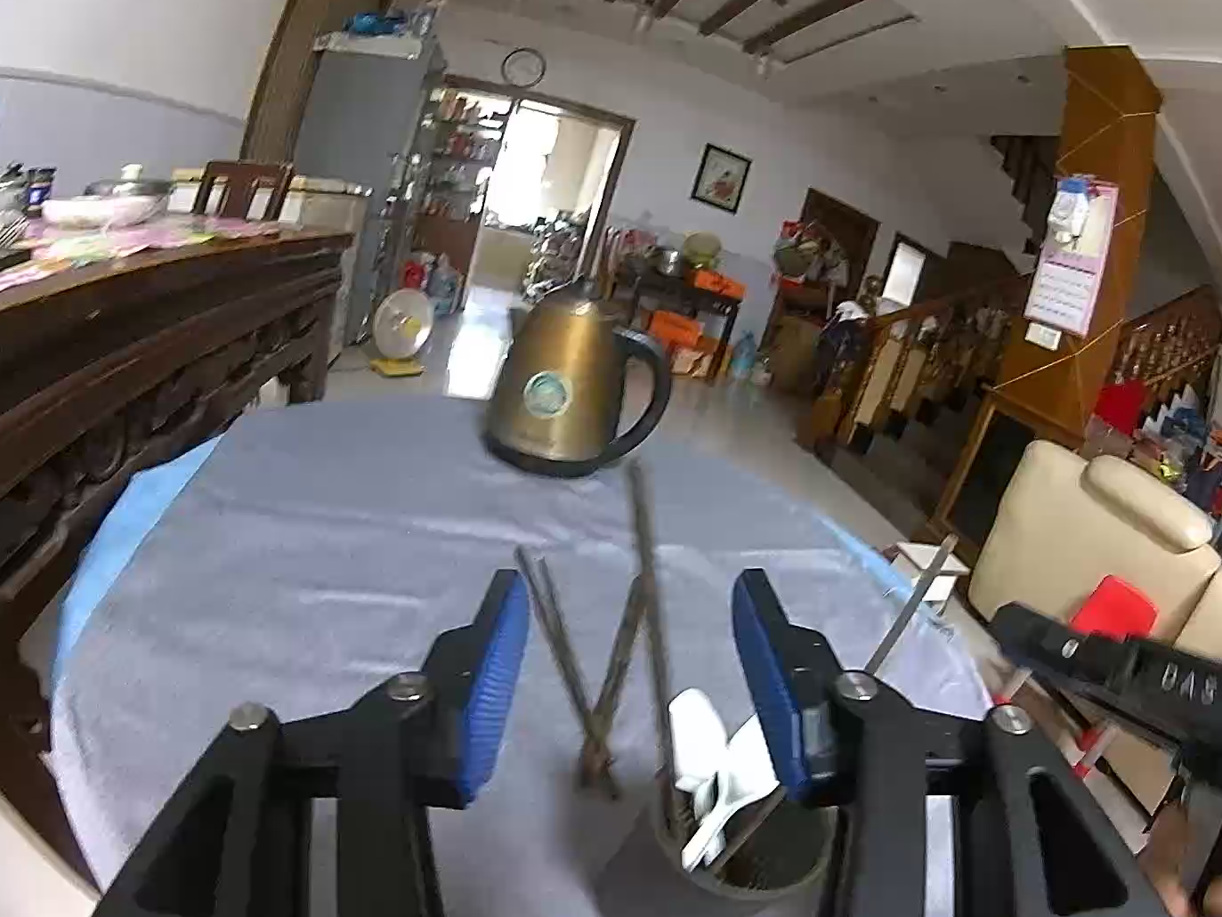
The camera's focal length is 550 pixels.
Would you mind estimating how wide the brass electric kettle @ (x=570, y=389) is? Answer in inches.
~8.4 in
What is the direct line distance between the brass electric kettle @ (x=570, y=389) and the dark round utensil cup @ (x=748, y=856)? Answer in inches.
~20.0 in
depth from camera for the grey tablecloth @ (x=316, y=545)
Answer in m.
~0.390 m
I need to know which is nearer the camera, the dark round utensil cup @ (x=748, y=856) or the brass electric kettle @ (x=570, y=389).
the dark round utensil cup
